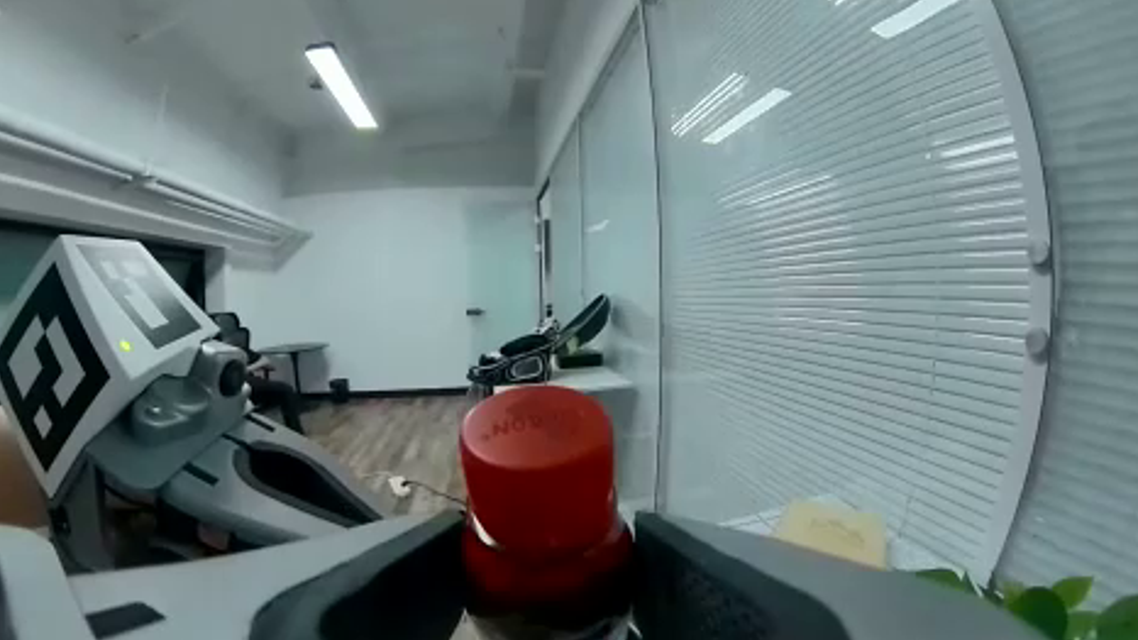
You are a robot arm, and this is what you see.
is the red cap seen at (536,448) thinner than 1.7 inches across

Yep

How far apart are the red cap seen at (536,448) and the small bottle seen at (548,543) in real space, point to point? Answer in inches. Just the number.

0.8

